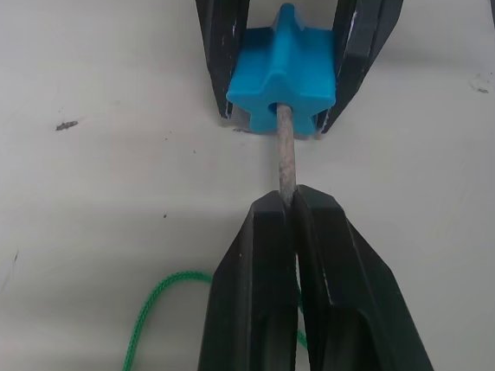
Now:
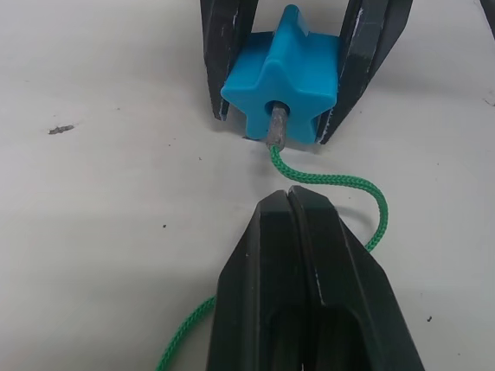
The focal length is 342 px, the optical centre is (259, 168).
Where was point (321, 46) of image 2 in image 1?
[321, 37]
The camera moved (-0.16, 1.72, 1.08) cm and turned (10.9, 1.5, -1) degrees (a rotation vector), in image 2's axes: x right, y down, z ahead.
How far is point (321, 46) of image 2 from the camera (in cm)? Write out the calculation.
Match in image 1: (321, 37)
Lens distortion: small
With the camera's turn undone = (321, 37) rotated by (-10.9, -1.5, 1) degrees = (310, 109)
Parallax in y = 109 - 46 = 63 px
Pixels from centre = 109 - 168 = -59 px
Depth = (focal length * move down - pixels from centre * move ahead) / parallax = (342 * 1.72 - (-59) * 1.08) / 63 = (588.24 - (-63.72)) / 63 = 651.96 / 63 = 10.3 cm
